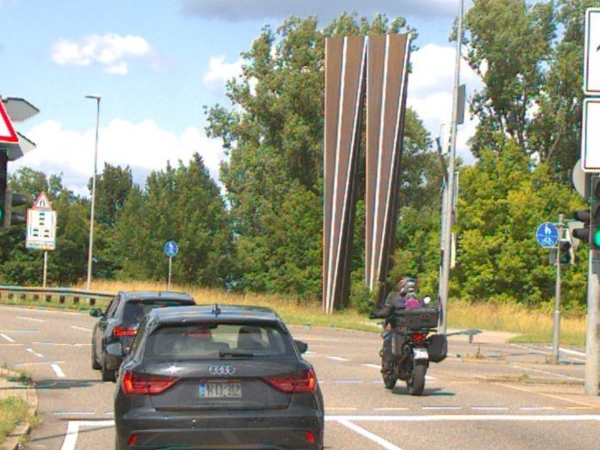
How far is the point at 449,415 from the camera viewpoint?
17.9m

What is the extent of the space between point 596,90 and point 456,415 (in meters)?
7.14

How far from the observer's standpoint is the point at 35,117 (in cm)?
2150

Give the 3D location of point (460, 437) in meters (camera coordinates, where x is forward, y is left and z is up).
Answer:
(15.27, -1.70, -2.16)

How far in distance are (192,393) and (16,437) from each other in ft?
14.6

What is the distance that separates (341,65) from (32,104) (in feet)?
144

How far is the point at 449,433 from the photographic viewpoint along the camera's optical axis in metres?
15.5

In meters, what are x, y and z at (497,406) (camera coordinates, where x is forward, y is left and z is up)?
(19.31, -2.64, -2.33)

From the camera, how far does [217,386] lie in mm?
11138

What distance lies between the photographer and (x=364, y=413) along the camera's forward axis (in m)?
18.1

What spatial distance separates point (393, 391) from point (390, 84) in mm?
42547

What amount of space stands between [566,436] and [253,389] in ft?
18.3

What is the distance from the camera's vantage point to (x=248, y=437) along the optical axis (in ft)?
36.2

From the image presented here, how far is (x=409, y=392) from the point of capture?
857 inches

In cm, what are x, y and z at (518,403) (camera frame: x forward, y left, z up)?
(2002, -303, -236)

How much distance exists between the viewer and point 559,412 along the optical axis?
61.0ft

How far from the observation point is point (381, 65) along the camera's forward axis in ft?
210
